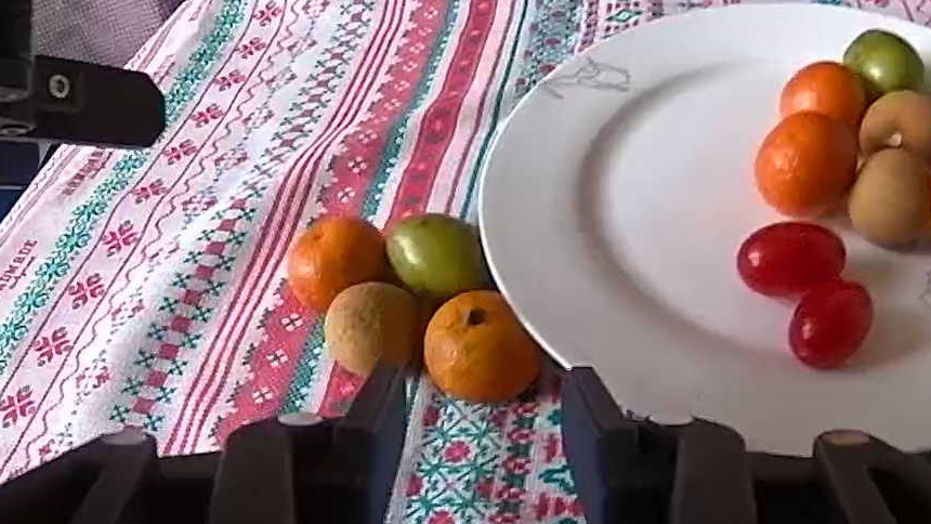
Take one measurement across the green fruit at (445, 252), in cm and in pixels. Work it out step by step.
Real size ≈ 2.7 cm
Endpoints: (392, 267), (479, 244)
Size in the image = √((479 − 392)² + (267 − 244)²) = 90 px
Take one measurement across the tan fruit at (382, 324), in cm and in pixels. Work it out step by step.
Real size ≈ 3.0 cm
Endpoints: (324, 346), (423, 309)
Size in the image = √((423 − 324)² + (346 − 309)²) = 106 px
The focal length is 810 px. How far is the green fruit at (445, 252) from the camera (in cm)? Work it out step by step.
Distance = focal length × real size / size in the image = 810 × 2.7 / 90 = 24.3 cm
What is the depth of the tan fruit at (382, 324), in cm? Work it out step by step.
Distance = focal length × real size / size in the image = 810 × 3.0 / 106 = 22.9 cm
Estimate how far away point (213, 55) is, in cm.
41.3
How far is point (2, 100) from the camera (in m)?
0.135
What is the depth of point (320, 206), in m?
0.295
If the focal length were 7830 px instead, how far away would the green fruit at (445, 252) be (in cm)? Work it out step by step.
Distance = focal length × real size / size in the image = 7830 × 2.7 / 90 = 234.9 cm
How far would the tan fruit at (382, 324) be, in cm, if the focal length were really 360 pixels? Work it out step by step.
Distance = focal length × real size / size in the image = 360 × 3.0 / 106 = 10.2 cm
